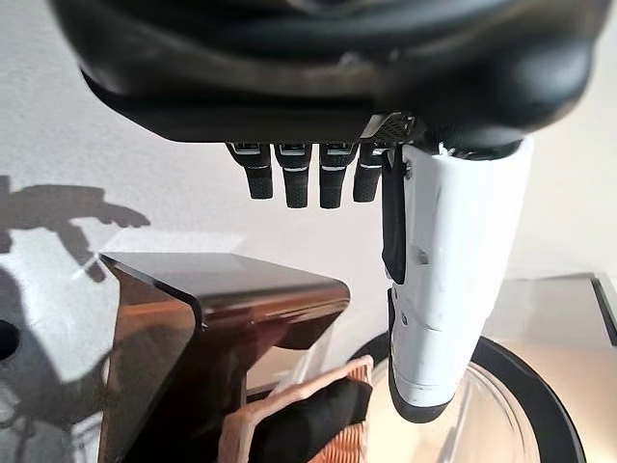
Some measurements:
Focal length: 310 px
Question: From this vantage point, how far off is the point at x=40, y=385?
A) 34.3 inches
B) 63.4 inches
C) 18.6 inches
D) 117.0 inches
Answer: C)

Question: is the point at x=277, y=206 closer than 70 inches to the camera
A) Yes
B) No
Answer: A)

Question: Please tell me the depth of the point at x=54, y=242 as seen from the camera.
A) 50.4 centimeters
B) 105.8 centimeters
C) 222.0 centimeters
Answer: A)

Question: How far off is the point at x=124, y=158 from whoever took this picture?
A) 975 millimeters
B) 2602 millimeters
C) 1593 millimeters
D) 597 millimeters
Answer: D)

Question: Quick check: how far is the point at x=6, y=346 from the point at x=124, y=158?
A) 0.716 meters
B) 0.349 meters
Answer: B)

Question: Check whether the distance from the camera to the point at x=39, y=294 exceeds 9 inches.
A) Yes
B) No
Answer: A)

